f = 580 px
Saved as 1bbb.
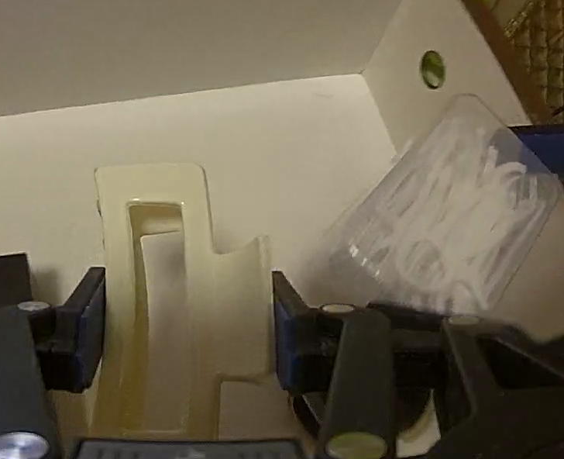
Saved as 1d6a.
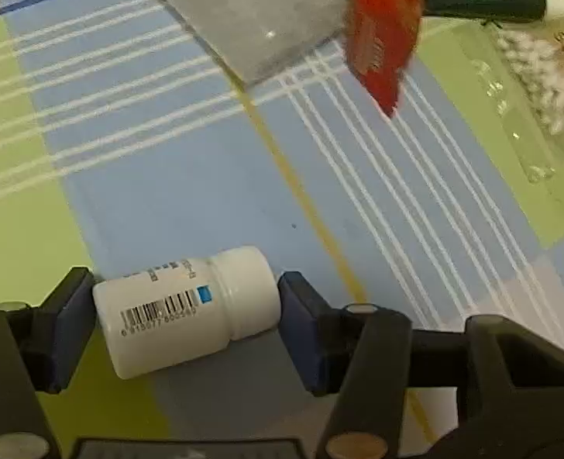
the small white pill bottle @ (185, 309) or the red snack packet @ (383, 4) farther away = The red snack packet
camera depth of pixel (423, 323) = 0.181 m
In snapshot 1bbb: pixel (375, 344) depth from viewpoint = 0.094 m
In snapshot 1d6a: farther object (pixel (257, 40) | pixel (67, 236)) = Pixel (257, 40)
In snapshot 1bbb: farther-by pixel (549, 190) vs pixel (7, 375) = 0.105 m
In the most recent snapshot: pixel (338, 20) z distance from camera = 0.200 m
